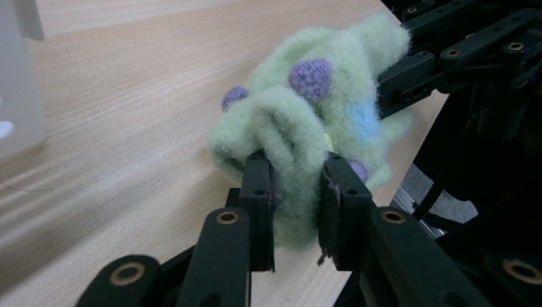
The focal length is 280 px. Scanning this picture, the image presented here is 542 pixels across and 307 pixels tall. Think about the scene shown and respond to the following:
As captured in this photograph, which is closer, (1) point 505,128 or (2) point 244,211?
(2) point 244,211

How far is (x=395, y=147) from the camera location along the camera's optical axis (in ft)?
0.750

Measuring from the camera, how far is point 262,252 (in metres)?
0.077

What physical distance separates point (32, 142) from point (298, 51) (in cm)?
11.2

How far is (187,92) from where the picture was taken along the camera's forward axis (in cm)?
15.5

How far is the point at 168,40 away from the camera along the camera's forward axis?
16.6 centimetres

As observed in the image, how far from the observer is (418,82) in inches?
4.70

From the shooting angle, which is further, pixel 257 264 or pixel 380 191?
pixel 380 191

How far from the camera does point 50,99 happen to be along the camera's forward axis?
119mm

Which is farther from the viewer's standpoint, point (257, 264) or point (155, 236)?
point (155, 236)

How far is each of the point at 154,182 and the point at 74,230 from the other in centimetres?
3.4

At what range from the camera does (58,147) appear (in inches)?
4.42

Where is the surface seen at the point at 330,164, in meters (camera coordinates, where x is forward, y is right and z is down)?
(0.091, 0.019, 0.003)

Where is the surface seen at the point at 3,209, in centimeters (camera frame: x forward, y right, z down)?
(9.6, -9.3, 1.9)

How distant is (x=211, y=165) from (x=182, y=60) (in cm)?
6.9

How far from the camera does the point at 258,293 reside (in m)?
0.124

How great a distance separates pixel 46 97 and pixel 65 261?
0.070m
